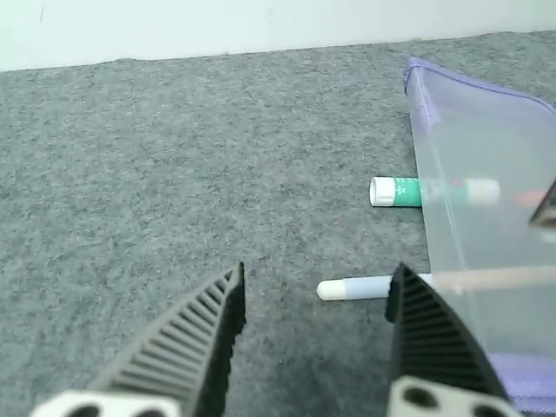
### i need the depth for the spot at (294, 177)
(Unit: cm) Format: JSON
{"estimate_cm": 29.6}

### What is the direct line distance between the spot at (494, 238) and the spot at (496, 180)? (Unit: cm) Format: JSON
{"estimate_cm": 5.8}

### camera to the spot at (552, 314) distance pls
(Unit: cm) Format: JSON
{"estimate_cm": 21.8}

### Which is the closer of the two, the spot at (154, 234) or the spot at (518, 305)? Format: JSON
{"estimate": "spot at (518, 305)"}

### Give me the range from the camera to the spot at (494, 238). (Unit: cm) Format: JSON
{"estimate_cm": 25.3}

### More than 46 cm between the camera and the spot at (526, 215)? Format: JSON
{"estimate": false}

